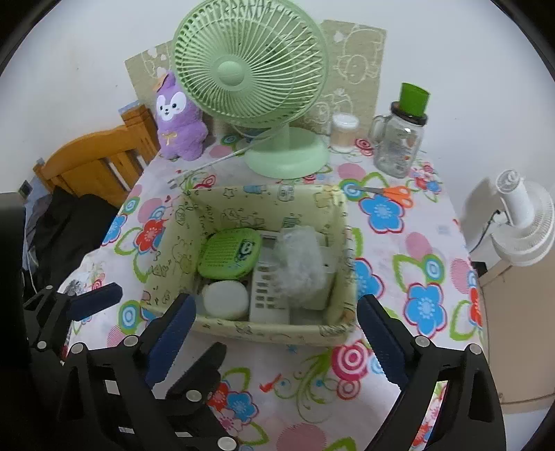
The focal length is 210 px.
In this picture, how far from the camera is the pale yellow printed fabric bin seen at [267, 333] in meters? Return JSON. -> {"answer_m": 0.154}
quick q: the purple plush seen at [177, 121] farther from cam than the green perforated panda case seen at [228, 257]? Return JSON. -> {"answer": true}
If I'm looking through this camera, how far away is the white remote seen at [268, 295] in meters? Return JSON. -> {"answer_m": 0.232}
Which is the far one, the green desk fan seen at [249, 76] or the cotton swab jar seen at [343, 134]? Return JSON. -> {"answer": "cotton swab jar"}
